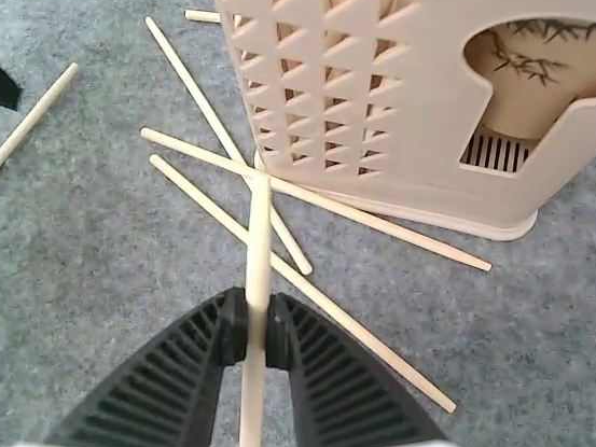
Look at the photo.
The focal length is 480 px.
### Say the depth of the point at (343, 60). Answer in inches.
~6.1 in

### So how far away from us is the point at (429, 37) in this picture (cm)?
~13.8 cm

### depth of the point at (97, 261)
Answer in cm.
~24.5 cm

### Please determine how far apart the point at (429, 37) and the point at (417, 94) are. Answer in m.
~0.025 m

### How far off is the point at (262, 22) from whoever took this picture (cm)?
~15.0 cm

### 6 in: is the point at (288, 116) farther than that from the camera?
yes

